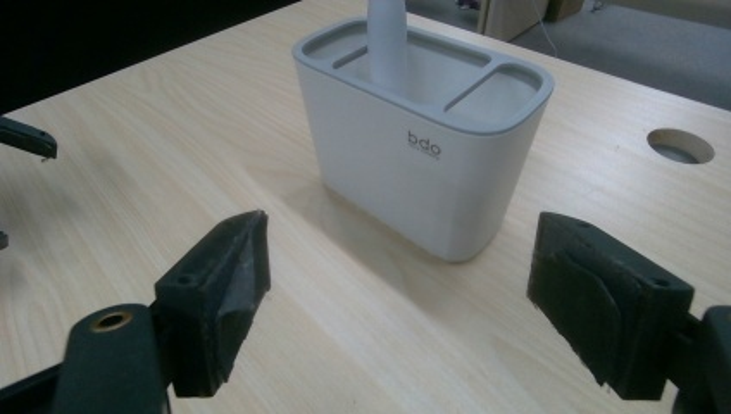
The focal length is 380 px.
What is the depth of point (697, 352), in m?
0.061
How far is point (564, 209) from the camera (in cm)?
27.8
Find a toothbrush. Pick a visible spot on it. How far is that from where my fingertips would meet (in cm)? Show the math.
Where the fingertips would meet: at (394, 228), depth ≈ 11.2 cm
Toothbrush: at (380, 56), depth ≈ 22.0 cm
Forward = object depth - fingertip depth = 22.0 - 11.2 = 10.8 cm
Right of the fingertips ≈ 0.0 cm
Down from the fingertips ≈ -9.5 cm
Total distance = sqrt(forward^2 + right^2 + down^2) = sqrt(10.8^2 + 0.0^2 + (-9.5)^2) = 14.4 cm
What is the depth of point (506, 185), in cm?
20.8
